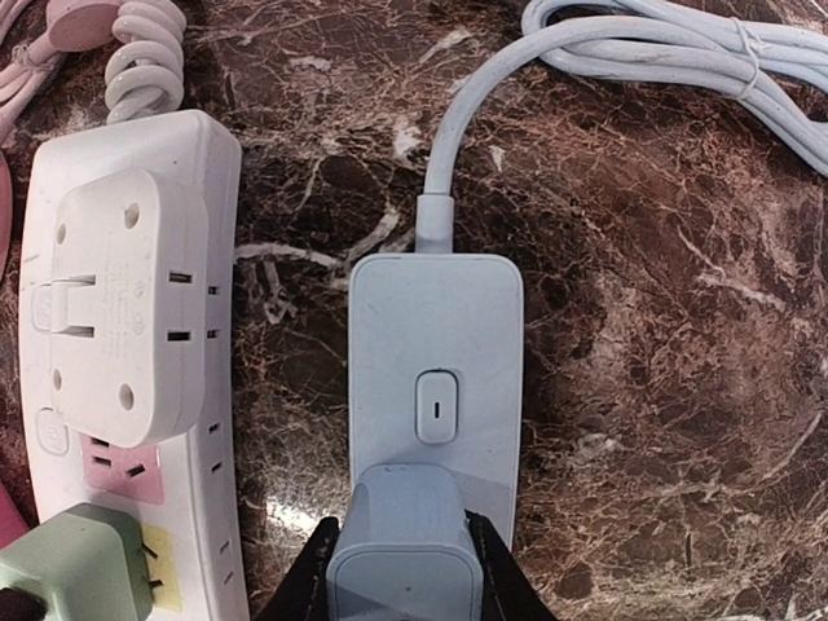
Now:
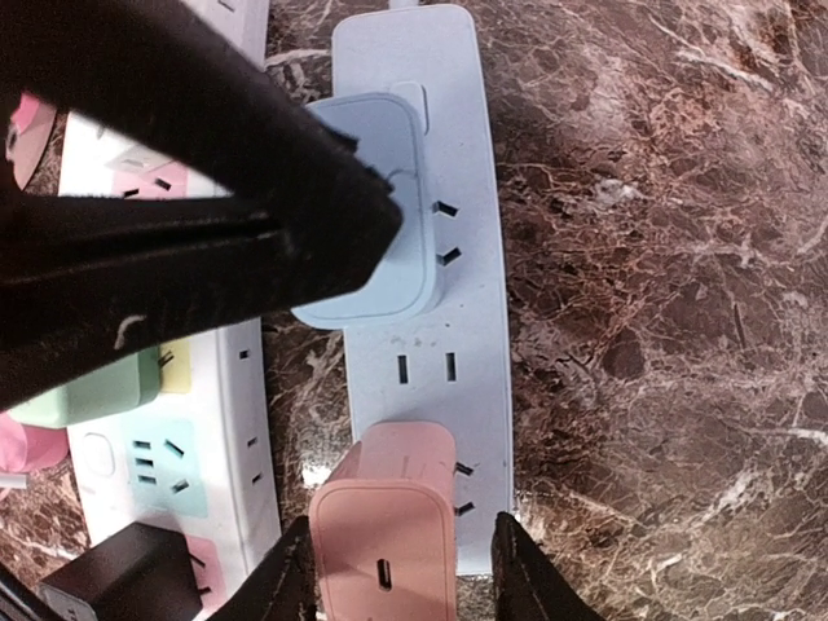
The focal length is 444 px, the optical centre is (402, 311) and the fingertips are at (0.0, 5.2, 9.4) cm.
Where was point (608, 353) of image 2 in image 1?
[561, 581]
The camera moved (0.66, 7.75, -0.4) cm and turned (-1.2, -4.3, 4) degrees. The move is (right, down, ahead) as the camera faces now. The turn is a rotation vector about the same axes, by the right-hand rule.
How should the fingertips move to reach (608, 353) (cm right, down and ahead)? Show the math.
In image 1: (561, 581)
Lens distortion: too large to triangulate
Depth: about 13.5 cm
Right of the camera: about 6.8 cm
Down from the camera: about 1.4 cm
Offset = (right, down, depth) - fingertips = (6.8, 1.4, 13.5) - (0.0, 5.2, 9.4) = (6.8, -3.8, 4.1) cm
Would the fingertips close on that exact spot? no
